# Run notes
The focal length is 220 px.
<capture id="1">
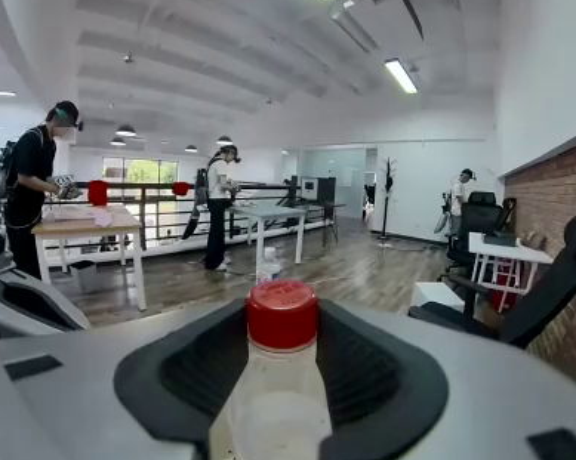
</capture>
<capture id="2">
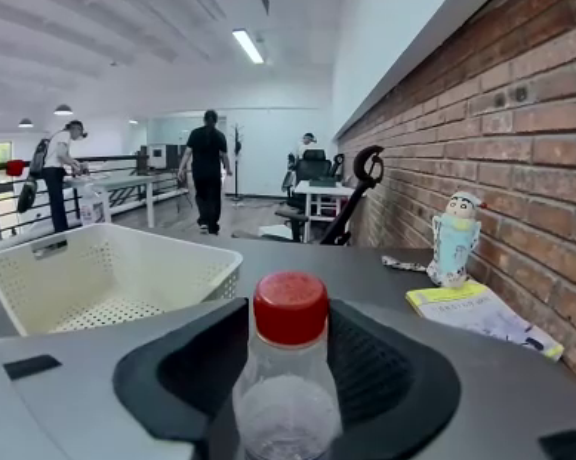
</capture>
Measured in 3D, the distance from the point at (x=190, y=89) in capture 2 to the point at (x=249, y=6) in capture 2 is 3.43 meters.
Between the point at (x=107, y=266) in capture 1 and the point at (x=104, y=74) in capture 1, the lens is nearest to the point at (x=107, y=266) in capture 1.
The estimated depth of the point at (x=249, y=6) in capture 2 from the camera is 1.77 meters.
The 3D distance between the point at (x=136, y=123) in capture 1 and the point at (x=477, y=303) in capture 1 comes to 8.30 meters.
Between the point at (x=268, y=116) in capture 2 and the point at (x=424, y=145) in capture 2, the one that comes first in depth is the point at (x=424, y=145) in capture 2.
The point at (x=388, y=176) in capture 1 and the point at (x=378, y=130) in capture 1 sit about 1.11 meters from each other.
